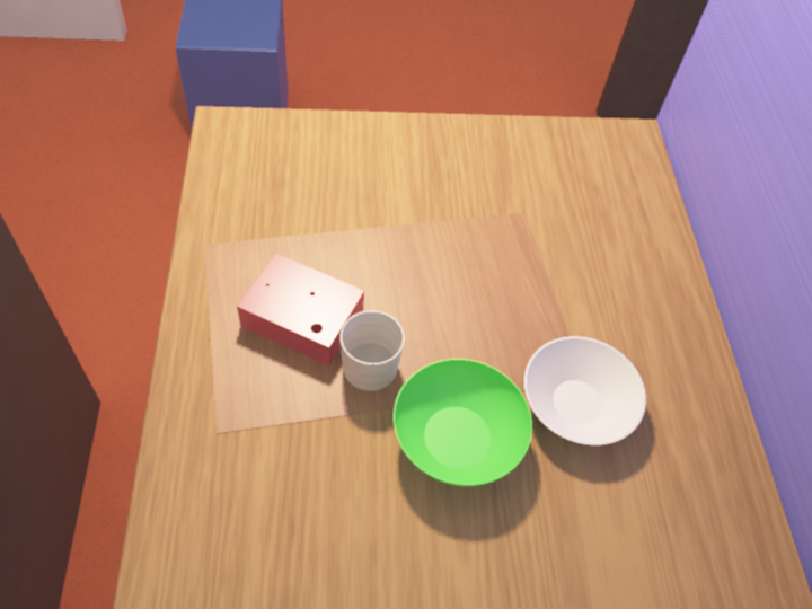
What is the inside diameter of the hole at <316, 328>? 1.4 centimeters.
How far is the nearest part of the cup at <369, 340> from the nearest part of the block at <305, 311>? 0.8 centimeters.
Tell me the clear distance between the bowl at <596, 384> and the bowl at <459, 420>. 0.9 centimeters.
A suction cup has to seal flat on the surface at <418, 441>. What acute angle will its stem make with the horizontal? 53°.
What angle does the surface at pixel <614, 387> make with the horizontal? 39°.
